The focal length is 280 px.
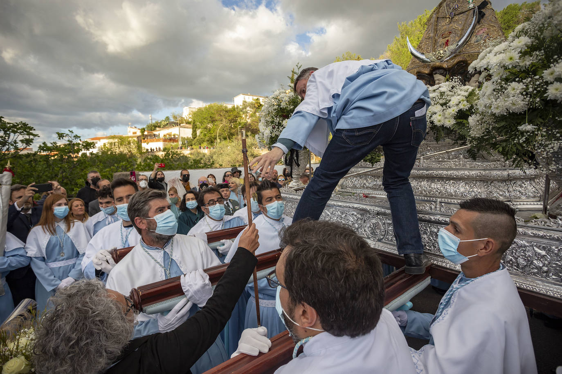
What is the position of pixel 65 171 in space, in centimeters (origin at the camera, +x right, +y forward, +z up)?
(-629, 810, 45)

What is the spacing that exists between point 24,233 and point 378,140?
5577 millimetres

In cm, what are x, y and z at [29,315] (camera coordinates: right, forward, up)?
(-150, 165, -76)

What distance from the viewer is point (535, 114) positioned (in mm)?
2086

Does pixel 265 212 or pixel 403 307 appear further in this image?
pixel 265 212

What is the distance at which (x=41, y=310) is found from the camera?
406cm

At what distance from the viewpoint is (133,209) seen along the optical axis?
104 inches

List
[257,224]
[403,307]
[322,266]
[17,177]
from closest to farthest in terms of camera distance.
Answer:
[322,266]
[403,307]
[257,224]
[17,177]

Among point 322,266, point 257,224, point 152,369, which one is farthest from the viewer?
point 257,224

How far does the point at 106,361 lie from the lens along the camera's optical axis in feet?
3.97

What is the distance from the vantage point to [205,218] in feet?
16.0

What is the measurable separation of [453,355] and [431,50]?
7.48 m

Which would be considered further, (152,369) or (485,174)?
(485,174)

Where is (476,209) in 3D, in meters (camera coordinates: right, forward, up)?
(1.35, 1.91, -0.15)

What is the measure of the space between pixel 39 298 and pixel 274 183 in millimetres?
3967

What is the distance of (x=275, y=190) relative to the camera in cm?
366

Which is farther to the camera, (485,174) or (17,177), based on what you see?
(17,177)

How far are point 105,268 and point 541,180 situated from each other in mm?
5485

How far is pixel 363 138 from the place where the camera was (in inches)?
79.7

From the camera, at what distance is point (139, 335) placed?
223cm

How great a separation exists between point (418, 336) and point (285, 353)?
1.39 metres

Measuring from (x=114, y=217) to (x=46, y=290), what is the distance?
1.39m

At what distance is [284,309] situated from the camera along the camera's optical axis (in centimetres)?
124
